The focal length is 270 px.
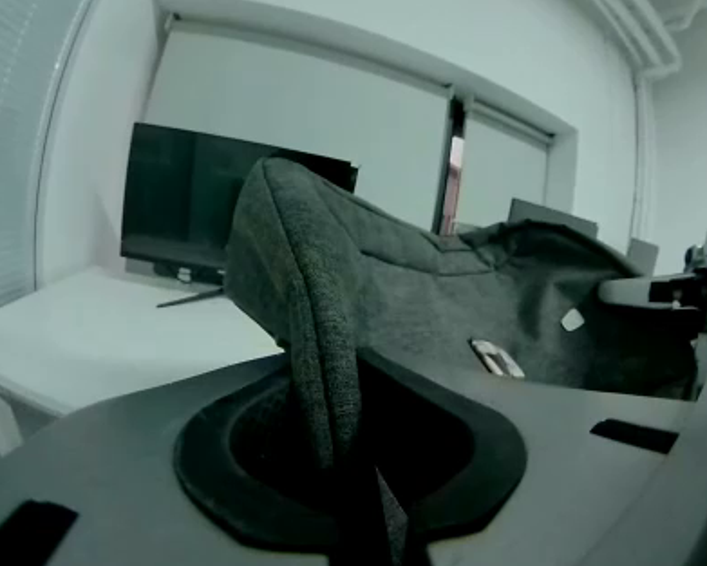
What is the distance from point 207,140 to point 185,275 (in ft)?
1.30

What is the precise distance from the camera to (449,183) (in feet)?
4.07

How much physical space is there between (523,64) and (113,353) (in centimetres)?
184.1

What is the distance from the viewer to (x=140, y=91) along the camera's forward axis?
0.68 m

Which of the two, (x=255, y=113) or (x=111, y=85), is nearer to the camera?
(x=111, y=85)

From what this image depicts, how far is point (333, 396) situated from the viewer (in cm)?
8.9

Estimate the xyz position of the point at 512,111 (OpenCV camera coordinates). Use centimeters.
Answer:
(86.7, -85.4, 114.9)

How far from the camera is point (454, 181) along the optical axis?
4.080 ft

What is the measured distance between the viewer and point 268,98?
33.02 inches

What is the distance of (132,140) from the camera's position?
498mm

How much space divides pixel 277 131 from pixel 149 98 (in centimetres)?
53.4

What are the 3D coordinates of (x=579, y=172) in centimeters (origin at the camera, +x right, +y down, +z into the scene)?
(131.7, -55.3, 124.8)

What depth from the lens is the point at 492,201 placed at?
1329mm

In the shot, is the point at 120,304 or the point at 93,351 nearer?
the point at 93,351

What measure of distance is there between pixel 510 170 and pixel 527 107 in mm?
353

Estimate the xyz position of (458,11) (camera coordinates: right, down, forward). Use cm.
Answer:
(50.1, -114.8, 79.0)

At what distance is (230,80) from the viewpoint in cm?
77.4

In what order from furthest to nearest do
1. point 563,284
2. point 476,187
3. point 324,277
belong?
1. point 476,187
2. point 563,284
3. point 324,277

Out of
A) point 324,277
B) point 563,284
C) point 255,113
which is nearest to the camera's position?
point 324,277

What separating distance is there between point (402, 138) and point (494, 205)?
2.154 ft

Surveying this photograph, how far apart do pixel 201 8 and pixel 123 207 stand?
0.82 metres

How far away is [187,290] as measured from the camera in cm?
76.7

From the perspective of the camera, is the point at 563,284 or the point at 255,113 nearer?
the point at 563,284
